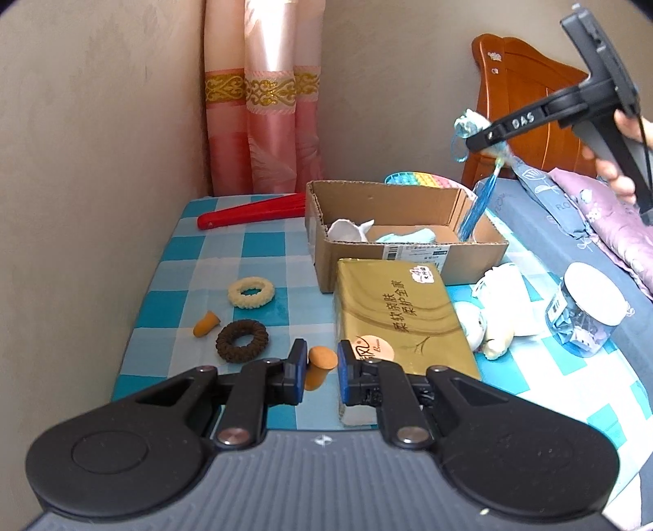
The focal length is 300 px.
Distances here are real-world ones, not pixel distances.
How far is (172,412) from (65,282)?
180 mm

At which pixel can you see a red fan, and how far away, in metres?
[252,210], 0.434 metres

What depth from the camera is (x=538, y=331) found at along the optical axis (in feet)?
0.838

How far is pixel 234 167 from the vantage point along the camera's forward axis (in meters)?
0.594

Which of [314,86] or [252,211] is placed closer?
[252,211]

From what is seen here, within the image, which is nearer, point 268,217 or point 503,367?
point 503,367

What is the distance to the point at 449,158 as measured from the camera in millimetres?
1185

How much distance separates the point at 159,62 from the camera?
11.09 inches

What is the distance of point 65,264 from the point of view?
0.162 m

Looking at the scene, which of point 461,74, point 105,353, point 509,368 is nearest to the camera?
point 105,353

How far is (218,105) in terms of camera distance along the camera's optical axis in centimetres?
50.7

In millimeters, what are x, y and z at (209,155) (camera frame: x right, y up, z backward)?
(-251, 264, -607)

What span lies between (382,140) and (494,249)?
0.949 metres

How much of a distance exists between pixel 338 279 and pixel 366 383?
16.7 centimetres

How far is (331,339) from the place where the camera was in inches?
10.94

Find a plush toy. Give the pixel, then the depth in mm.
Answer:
(489, 327), 265 mm

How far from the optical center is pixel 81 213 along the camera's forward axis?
18.0cm

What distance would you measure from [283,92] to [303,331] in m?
0.398

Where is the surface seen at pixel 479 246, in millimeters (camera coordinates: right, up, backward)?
(174, 31, -306)

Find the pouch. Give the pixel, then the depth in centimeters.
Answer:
(469, 123), 25.5 centimeters

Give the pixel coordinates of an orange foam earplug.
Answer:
[316, 374]

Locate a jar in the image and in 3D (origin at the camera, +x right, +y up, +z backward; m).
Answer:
[583,311], at (0.280, -0.039, -0.235)

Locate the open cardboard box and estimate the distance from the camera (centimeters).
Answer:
[408, 253], 29.7 centimeters
